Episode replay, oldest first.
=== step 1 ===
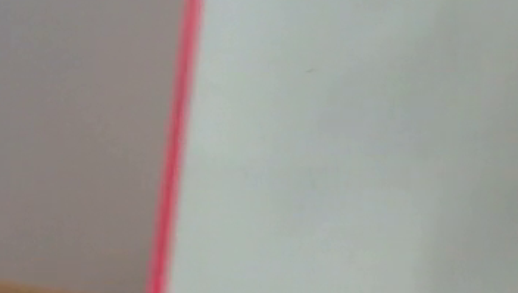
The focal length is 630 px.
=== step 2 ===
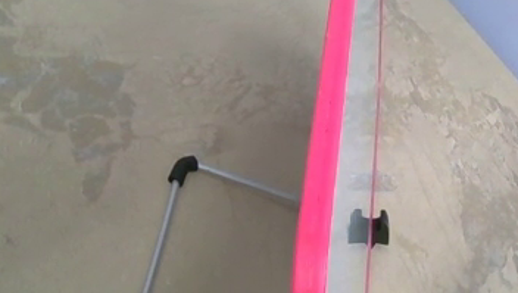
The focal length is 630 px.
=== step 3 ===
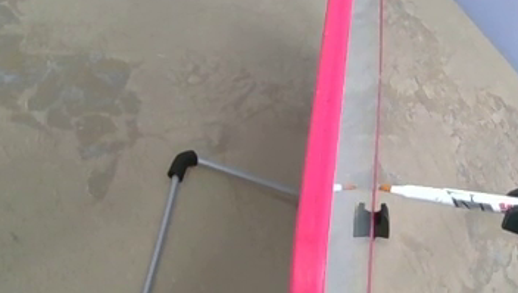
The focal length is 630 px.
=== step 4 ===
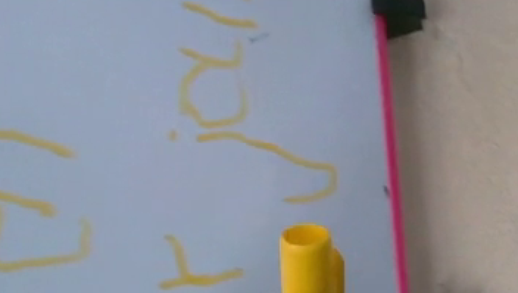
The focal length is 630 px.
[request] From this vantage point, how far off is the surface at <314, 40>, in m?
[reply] Roughly 0.304 m.
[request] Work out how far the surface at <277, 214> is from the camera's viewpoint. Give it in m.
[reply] The camera is 0.271 m from the surface at <277, 214>.
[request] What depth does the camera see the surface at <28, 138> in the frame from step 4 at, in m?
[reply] It's 0.240 m away.
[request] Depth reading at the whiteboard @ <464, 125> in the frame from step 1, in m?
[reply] Close to 0.290 m.
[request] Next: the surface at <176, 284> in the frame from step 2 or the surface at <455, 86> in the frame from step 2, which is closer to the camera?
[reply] The nearer one is the surface at <176, 284> in the frame from step 2.
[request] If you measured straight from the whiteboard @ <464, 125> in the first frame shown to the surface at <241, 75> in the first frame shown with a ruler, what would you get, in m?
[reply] Just about 0.105 m.
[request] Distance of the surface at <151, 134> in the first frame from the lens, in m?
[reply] It's roughly 0.711 m from the lens.
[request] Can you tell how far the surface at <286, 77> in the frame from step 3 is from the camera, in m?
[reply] The depth is 0.553 m.
